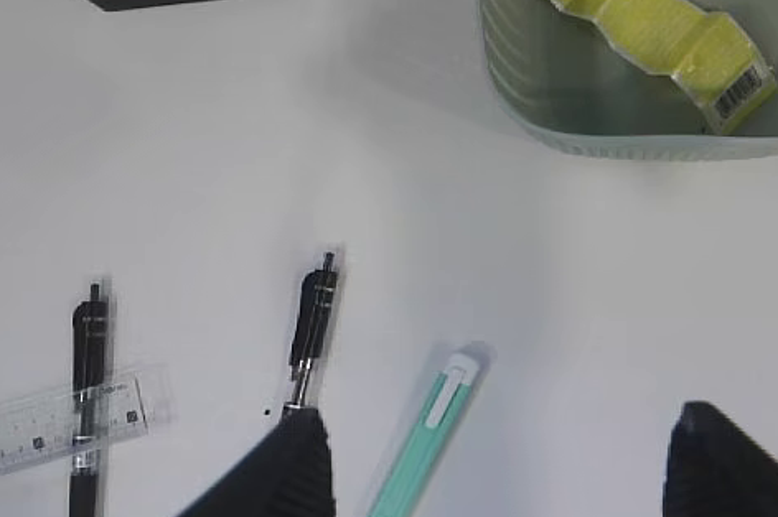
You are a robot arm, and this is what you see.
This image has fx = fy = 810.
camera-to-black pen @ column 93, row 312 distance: 40.4cm
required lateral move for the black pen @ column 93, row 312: Left
